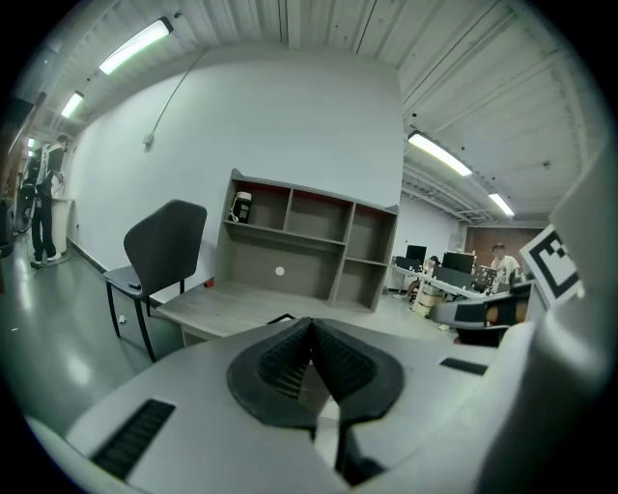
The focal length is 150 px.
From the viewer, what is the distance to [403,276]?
333.4cm

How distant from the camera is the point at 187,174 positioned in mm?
711

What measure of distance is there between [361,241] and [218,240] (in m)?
0.76

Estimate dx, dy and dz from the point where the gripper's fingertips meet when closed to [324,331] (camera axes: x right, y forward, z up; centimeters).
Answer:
(0.3, -2.0, -0.3)

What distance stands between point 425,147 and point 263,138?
1887mm

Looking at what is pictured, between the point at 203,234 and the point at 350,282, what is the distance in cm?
91.5

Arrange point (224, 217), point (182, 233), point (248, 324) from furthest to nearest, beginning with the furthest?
point (224, 217), point (182, 233), point (248, 324)

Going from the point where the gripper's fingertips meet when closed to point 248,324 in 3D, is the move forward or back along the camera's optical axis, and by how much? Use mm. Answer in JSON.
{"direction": "forward", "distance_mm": 332}

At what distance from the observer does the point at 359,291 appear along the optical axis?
2.744ft

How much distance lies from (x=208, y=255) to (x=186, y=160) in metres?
0.65

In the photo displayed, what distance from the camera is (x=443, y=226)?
11.315 feet

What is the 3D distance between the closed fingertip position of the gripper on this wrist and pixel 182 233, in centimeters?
68.9

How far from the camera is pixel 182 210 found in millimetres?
464

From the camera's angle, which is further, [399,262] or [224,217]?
[399,262]

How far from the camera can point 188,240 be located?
573 mm

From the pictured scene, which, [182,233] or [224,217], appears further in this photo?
[224,217]

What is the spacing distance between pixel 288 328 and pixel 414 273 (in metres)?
3.34

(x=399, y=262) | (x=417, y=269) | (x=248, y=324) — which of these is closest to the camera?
(x=248, y=324)

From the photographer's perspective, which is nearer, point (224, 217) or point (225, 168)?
point (224, 217)

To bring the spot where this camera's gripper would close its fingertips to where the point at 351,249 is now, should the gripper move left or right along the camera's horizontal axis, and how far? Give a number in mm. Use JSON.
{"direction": "right", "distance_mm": 236}

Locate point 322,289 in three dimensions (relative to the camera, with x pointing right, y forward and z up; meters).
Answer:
(0.080, 0.823, -0.245)

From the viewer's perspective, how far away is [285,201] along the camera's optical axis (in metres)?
0.77

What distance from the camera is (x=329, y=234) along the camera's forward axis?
798 millimetres

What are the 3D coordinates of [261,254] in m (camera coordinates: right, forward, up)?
(-0.260, 0.782, -0.035)

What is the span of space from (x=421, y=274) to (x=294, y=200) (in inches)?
115.78

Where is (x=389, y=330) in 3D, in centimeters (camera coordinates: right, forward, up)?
(36.2, 54.7, -36.9)

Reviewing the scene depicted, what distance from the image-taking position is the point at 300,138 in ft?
2.44
